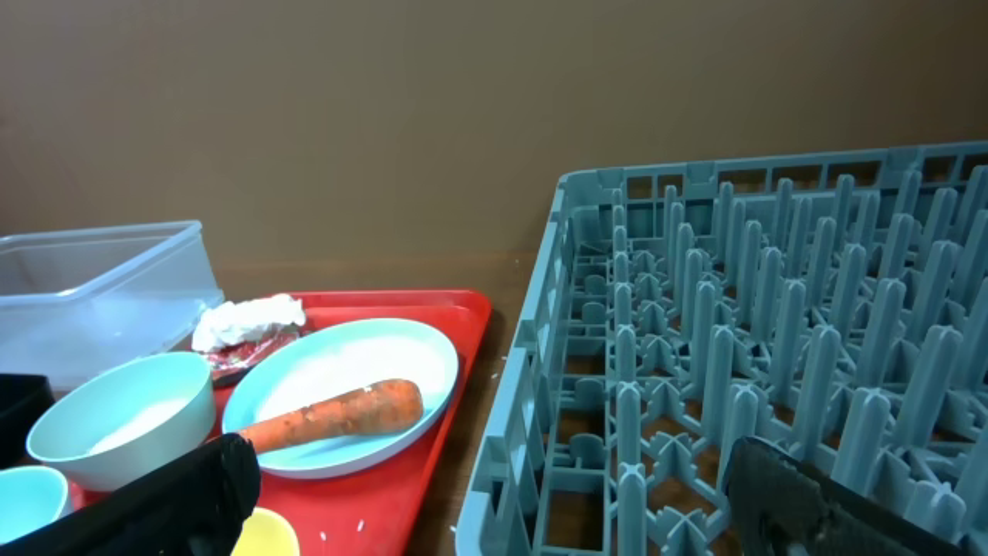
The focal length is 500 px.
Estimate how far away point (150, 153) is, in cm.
67.5
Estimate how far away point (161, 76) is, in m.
0.622
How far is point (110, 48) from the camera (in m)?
0.618
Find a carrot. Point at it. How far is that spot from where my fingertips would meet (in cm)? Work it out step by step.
Where the fingertips would meet: at (488, 461), depth ~ 9.5 cm
Carrot: at (334, 417), depth ~ 33.6 cm
Ahead = object depth - fingertip depth = 33.6 - 9.5 = 24.1 cm
Right of the fingertips ~ -10.4 cm
Down from the fingertips ~ 6.0 cm
Total distance = sqrt(ahead**2 + right**2 + down**2) = sqrt(24.1**2 + (-10.4)**2 + 6.0**2) = 26.9 cm
